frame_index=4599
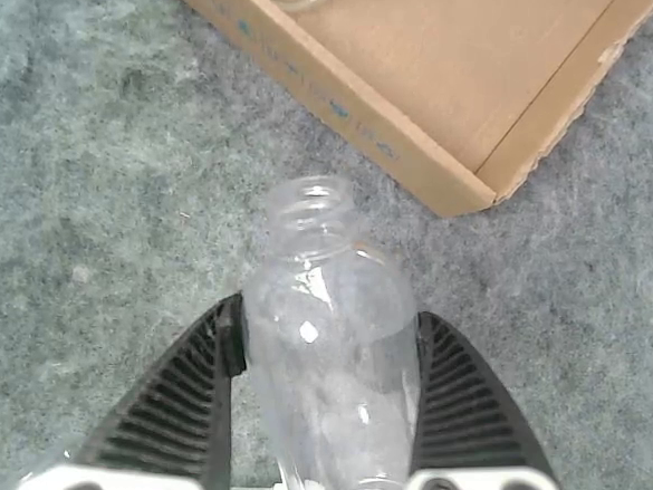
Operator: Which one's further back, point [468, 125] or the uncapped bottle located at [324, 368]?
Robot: point [468, 125]
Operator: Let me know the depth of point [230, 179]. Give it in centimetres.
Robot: 21.3 cm
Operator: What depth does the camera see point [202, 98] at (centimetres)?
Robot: 21.4 cm
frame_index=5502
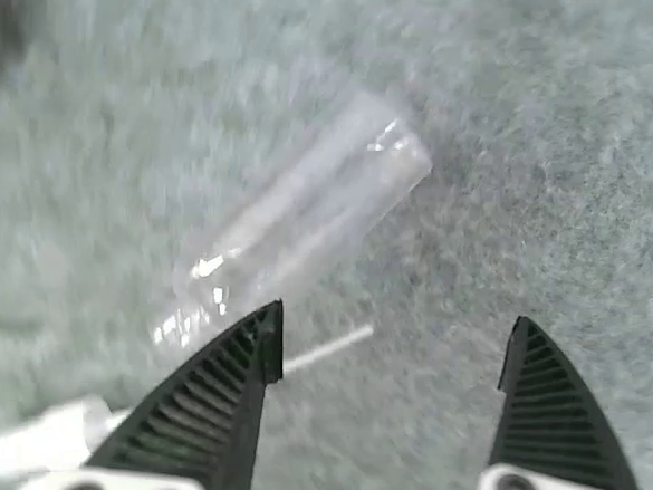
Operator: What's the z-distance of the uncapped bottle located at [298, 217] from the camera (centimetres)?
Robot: 20.3 cm
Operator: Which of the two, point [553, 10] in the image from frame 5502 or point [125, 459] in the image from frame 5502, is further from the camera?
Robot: point [553, 10] in the image from frame 5502
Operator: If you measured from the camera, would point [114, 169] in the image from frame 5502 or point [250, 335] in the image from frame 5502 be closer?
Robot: point [250, 335] in the image from frame 5502
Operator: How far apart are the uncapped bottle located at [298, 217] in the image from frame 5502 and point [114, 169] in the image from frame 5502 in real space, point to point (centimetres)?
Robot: 7.3 cm
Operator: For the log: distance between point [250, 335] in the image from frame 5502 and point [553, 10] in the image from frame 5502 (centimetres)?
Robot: 18.5 cm
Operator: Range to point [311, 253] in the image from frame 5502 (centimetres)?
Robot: 20.3 cm
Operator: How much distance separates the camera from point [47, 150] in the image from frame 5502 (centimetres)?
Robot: 19.7 cm
